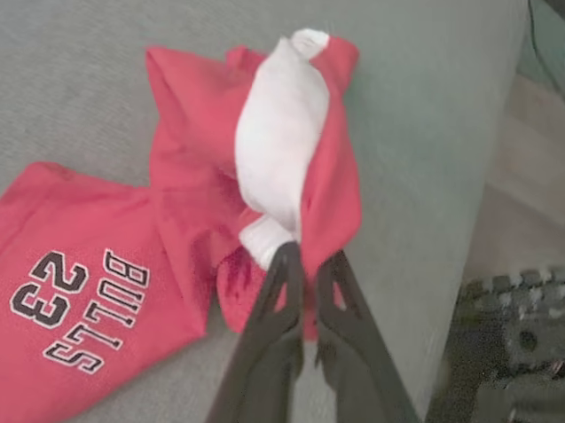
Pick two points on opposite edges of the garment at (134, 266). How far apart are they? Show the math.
True span ≈ 14.0 cm
Edge pixels: (34, 163), (201, 335)
Apparent span = sqrt((201 - 34)^2 + (335 - 163)^2) = 240 px
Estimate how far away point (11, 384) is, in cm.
20.5
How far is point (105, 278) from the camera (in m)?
0.229
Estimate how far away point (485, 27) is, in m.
0.436
